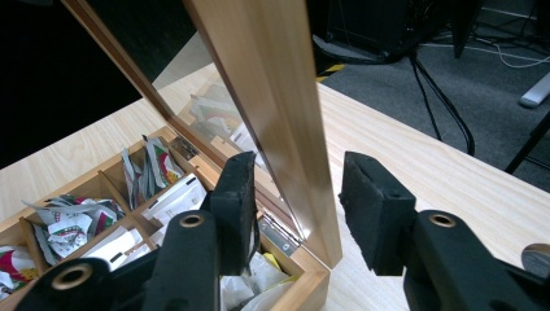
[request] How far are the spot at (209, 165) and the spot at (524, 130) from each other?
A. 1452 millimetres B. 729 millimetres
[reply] A
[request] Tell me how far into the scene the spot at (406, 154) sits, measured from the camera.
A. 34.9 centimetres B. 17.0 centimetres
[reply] A
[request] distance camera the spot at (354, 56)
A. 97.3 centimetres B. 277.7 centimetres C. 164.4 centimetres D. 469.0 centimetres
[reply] C
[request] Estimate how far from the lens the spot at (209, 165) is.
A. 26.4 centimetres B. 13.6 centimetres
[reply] A
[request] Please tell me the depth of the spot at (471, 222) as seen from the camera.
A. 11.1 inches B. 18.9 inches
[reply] A
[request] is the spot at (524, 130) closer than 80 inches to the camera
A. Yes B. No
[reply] A
